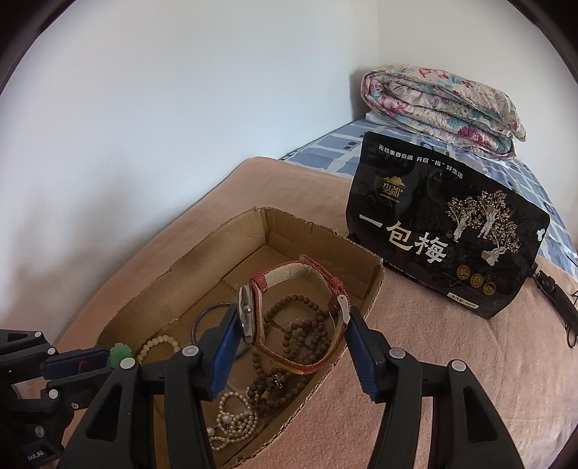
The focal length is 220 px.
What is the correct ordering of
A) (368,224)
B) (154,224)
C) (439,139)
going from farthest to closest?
(439,139) → (154,224) → (368,224)

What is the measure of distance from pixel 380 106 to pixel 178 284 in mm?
938

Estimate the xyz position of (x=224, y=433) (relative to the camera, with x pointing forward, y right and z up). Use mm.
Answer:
(136, -56, -156)

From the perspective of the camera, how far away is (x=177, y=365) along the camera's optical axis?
6.6 cm

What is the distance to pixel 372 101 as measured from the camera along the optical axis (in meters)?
0.713

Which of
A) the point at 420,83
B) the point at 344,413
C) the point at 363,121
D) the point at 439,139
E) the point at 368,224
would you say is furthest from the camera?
the point at 363,121

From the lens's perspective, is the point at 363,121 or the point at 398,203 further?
the point at 363,121

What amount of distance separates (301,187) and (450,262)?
28.3 centimetres

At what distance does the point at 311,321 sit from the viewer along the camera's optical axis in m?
0.212

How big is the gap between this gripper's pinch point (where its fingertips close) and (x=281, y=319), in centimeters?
9.9

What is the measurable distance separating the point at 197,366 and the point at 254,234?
0.719 ft

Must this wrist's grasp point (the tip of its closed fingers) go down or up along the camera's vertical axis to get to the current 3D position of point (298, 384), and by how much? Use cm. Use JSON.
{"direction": "down", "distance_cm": 7.8}

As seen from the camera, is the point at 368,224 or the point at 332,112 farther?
the point at 332,112

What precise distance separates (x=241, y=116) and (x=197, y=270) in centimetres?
35.7

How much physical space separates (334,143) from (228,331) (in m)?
0.669

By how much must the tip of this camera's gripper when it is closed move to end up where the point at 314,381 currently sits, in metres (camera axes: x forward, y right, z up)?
(0.001, 0.015, -0.051)

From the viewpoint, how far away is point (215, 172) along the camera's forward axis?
1.383ft

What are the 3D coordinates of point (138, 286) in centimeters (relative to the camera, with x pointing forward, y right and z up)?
(26.7, -22.1, -5.2)

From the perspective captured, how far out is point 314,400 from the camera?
0.545ft

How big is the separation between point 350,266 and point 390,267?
0.077 metres

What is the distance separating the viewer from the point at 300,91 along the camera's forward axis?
0.517 metres

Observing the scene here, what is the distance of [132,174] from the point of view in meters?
0.276

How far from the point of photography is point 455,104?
0.540 meters

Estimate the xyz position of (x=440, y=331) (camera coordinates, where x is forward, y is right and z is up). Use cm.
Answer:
(19.3, 16.7, -9.0)

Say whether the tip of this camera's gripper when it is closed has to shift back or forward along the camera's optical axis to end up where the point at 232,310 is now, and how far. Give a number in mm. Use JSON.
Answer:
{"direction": "back", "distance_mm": 24}

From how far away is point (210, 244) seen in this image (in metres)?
0.236

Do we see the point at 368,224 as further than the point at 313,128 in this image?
No
